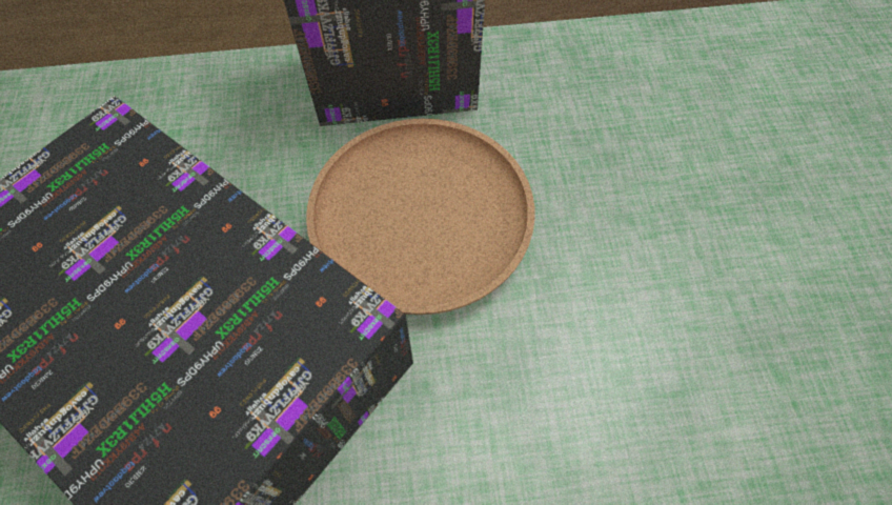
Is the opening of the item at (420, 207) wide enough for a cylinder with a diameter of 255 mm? no
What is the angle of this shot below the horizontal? approx. 62 degrees
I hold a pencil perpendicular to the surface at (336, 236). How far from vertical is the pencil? approx. 21 degrees
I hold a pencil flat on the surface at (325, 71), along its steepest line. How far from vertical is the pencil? approx. 0 degrees
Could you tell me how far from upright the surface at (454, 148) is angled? approx. 65 degrees
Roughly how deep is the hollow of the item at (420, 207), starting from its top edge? approx. 13 mm
